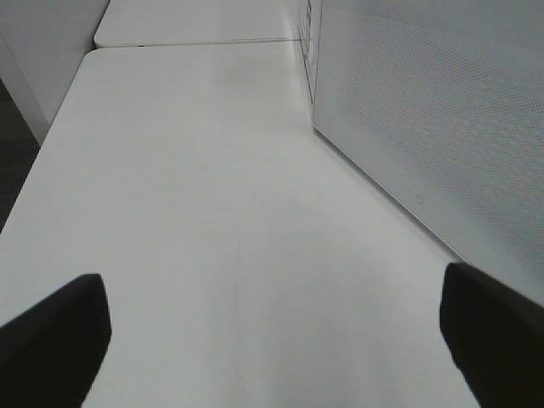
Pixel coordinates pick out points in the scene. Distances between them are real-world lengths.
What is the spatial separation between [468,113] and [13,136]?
6.089ft

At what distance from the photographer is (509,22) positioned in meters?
0.272

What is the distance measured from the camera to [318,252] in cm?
42.0

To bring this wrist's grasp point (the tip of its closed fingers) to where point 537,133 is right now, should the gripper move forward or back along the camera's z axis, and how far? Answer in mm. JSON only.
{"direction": "forward", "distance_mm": 165}

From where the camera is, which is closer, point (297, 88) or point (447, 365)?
point (447, 365)

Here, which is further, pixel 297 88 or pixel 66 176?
pixel 297 88

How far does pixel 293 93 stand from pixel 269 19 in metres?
0.224

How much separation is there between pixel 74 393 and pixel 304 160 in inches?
16.74

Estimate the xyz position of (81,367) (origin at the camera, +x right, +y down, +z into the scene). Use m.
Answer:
(-0.047, 0.045, 0.104)

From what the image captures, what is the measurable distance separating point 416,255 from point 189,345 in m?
0.230

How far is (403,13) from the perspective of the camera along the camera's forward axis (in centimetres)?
34.3

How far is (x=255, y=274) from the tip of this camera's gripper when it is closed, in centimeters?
28.9

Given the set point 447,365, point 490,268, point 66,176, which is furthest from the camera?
point 66,176

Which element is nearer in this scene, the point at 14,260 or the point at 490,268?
the point at 490,268

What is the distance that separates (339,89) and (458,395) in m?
0.306

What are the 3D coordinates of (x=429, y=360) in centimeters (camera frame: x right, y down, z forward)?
(13.0, 14.4, 34.7)

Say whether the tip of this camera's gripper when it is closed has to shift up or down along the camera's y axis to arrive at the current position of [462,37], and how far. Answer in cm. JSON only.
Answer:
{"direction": "up", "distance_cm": 13.8}

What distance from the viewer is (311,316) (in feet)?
1.228

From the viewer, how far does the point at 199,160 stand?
51.3cm

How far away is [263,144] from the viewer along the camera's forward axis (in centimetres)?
53.0

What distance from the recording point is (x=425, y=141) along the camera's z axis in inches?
14.98

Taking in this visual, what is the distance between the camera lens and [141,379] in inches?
13.46

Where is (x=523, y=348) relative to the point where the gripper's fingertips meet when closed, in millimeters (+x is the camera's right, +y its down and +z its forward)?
(51, 1, -35)

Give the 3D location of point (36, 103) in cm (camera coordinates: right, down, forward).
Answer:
(-29.9, -10.5, 54.2)

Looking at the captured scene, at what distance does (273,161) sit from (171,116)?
0.164 metres

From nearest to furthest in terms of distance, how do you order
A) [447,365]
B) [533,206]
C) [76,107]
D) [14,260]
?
[533,206], [447,365], [14,260], [76,107]

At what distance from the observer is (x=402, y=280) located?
15.61 inches
